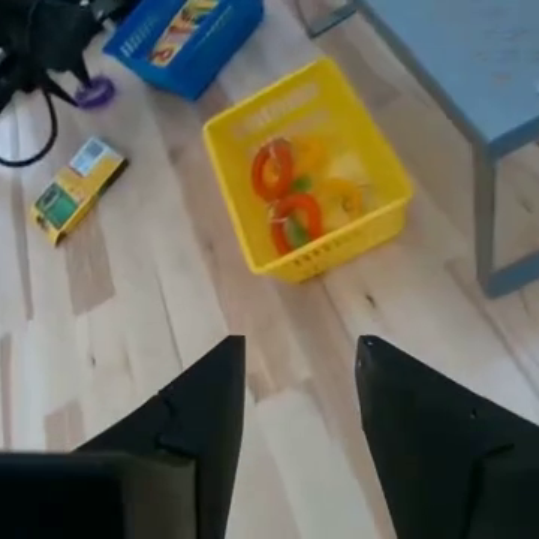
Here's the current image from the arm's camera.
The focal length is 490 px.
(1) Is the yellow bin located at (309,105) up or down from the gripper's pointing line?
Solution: up
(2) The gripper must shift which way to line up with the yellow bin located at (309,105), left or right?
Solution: right
